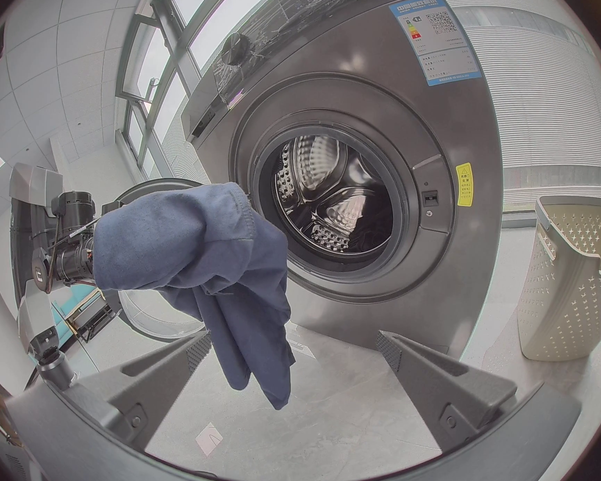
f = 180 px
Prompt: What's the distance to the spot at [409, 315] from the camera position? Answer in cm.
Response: ~33.3 cm

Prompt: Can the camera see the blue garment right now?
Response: yes

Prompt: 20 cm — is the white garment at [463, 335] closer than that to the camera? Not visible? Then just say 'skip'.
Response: skip

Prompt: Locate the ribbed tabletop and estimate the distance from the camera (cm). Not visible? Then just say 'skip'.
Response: skip

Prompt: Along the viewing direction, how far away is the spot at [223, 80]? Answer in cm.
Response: ~24.5 cm

